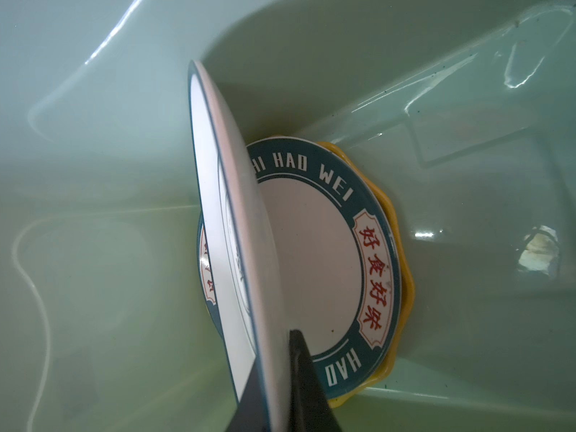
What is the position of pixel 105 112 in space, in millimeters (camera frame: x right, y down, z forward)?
(-102, -54, 129)

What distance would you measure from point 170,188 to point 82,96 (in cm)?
12.0

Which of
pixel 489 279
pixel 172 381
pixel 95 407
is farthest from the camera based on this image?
pixel 172 381

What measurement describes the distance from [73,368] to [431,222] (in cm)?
25.9

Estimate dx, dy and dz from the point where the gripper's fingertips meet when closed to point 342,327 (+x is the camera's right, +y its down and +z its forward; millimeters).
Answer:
(40, 23, 69)

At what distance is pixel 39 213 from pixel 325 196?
20.1cm

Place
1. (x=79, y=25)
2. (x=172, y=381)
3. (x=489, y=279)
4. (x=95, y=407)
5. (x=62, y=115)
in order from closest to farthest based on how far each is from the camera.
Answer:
1. (x=79, y=25)
2. (x=62, y=115)
3. (x=489, y=279)
4. (x=95, y=407)
5. (x=172, y=381)

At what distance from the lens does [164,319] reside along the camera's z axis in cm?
22.0

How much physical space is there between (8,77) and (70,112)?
0.026m

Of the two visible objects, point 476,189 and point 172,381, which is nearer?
point 476,189

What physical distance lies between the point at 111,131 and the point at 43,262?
10.1 cm

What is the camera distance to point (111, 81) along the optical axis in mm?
112

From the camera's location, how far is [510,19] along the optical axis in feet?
0.433

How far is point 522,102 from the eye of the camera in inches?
5.30

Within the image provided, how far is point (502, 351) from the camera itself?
0.484ft

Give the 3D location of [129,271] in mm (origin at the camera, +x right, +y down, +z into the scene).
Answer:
(-136, 45, 204)

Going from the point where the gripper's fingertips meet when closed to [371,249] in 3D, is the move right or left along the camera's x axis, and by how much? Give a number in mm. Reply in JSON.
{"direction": "right", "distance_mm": 55}

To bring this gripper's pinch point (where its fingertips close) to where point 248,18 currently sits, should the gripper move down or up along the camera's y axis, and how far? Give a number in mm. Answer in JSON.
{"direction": "up", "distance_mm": 121}

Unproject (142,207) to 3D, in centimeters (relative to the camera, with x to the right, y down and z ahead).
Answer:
(-13.7, -0.8, 22.3)

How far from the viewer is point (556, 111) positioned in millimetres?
128

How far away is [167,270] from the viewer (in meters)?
0.231

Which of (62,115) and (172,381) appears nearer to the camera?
(62,115)

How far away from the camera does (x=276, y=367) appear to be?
0.065 meters

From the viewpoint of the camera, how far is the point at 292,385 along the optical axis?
0.229ft

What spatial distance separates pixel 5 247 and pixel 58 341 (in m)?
0.067

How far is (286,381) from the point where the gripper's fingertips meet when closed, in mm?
31
